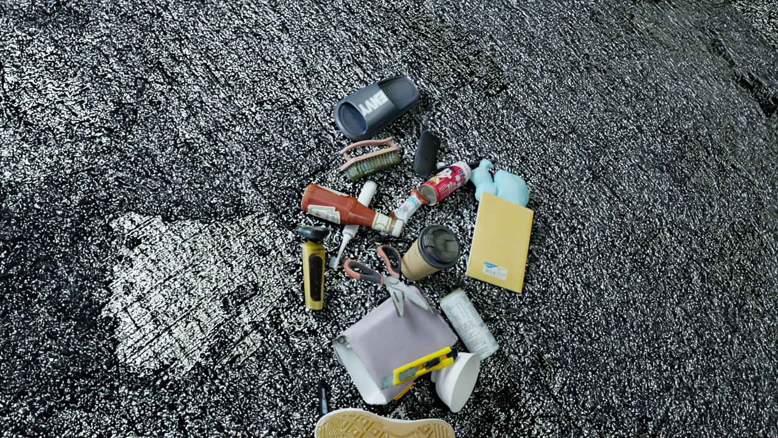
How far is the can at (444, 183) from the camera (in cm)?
127.8
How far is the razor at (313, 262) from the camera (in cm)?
106.0
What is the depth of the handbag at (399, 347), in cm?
103.6
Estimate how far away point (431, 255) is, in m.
1.075
